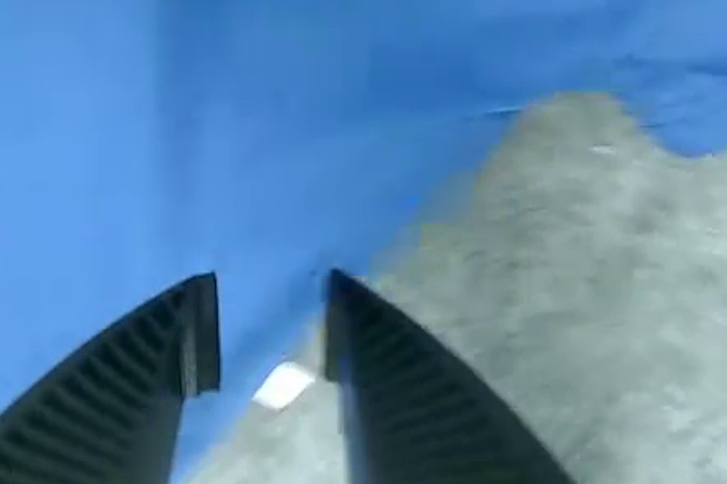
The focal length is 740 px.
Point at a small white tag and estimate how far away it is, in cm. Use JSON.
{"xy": [283, 387], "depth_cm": 23.2}
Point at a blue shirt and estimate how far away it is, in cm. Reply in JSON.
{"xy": [232, 40], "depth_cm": 19.7}
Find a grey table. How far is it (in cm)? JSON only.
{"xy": [627, 253], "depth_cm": 21.4}
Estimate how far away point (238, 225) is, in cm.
21.5
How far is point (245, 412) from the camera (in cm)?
23.6
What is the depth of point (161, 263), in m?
0.22
